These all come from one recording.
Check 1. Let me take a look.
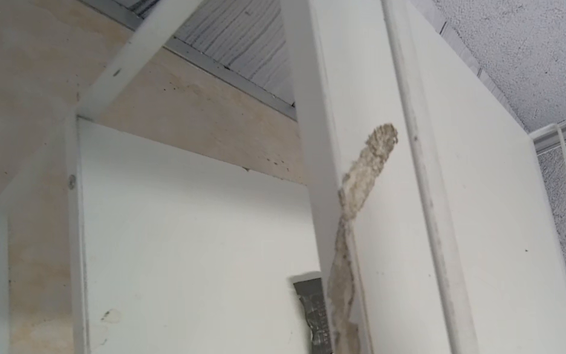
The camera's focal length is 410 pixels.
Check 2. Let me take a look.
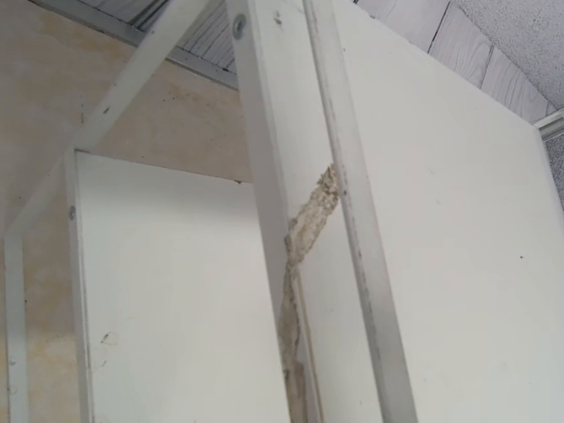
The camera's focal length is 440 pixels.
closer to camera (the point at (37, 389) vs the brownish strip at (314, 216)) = brownish strip at (314, 216)
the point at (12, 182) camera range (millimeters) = 413
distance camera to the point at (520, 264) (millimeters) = 230
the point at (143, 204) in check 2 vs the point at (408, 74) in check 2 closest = point at (408, 74) in check 2
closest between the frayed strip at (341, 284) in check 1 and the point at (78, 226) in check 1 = frayed strip at (341, 284) in check 1
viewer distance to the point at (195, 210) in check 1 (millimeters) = 283
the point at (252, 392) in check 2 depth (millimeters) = 295
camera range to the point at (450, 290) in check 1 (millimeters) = 89
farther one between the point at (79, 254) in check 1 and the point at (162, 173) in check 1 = point at (162, 173) in check 1
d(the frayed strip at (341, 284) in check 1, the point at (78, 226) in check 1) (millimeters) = 180
